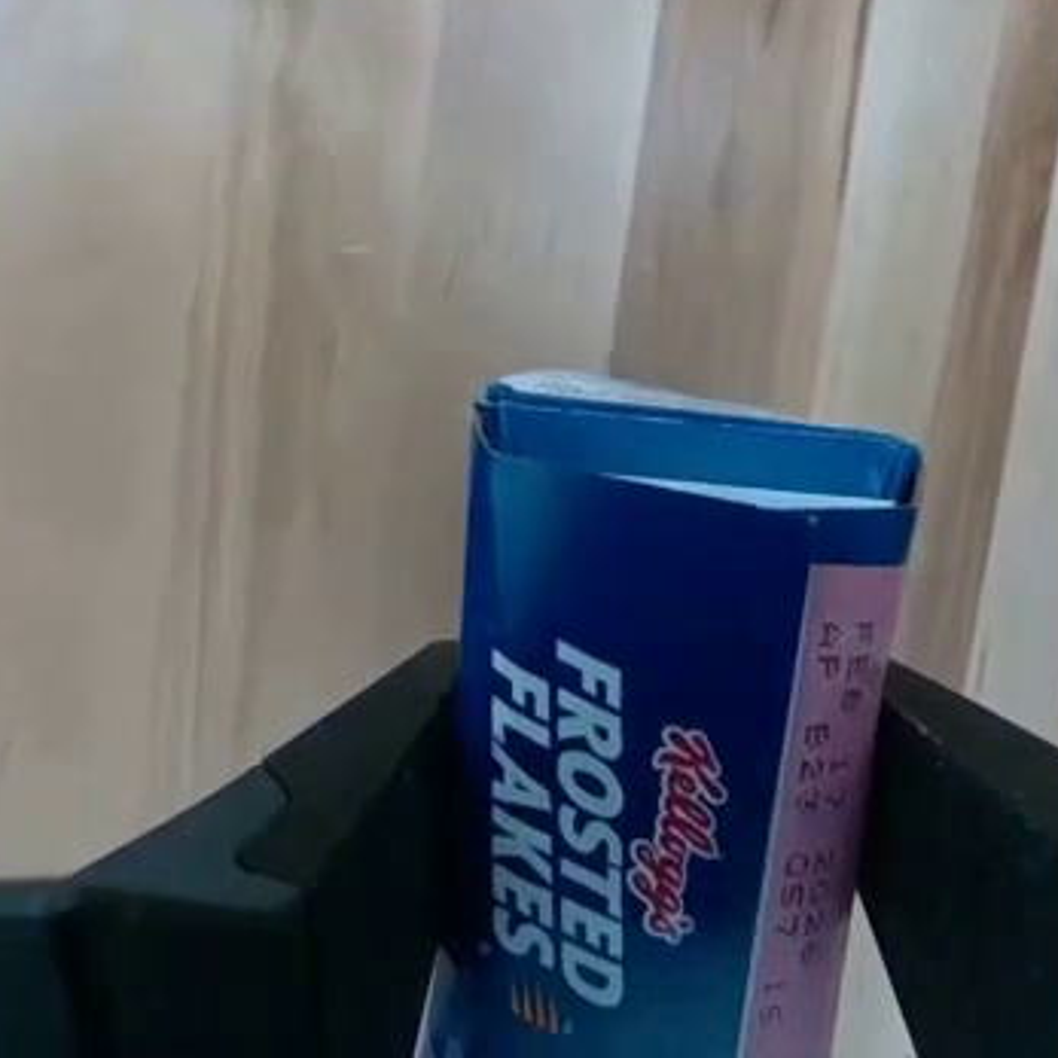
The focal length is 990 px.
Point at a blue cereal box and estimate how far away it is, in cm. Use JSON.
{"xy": [687, 522], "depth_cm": 7.9}
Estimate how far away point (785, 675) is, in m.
0.080
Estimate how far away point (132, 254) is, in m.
0.204
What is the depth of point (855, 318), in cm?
21.1
